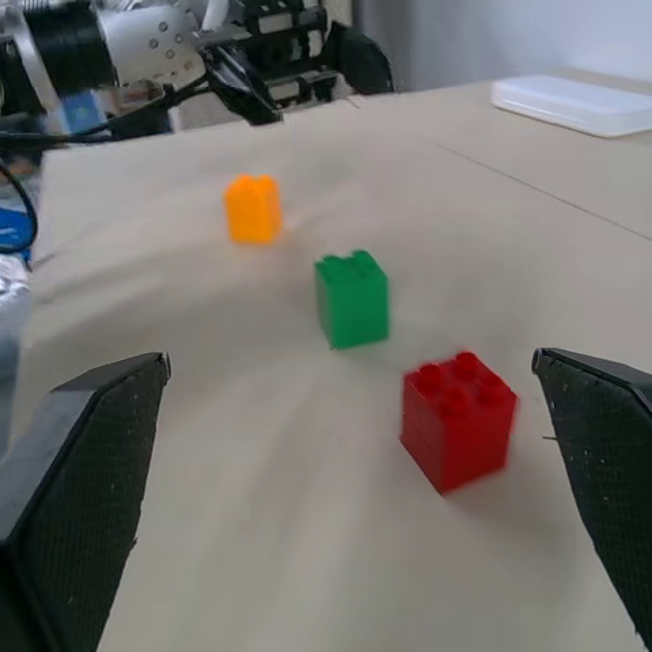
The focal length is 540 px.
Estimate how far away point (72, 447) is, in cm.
6.6
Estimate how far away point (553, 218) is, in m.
0.393
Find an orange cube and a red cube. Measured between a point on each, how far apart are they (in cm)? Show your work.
Orange cube: pixel (253, 209), depth ~ 37.6 cm
Red cube: pixel (459, 408), depth ~ 18.2 cm
Offset across the image ~ 14.6 cm
Depth offset = 37.6 - 18.2 = 19.4 cm
Straight-line distance = sqrt(offset across the image**2 + depth offset**2) = sqrt(14.6**2 + 19.4**2) = 24.3 cm
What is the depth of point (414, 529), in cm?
18.8
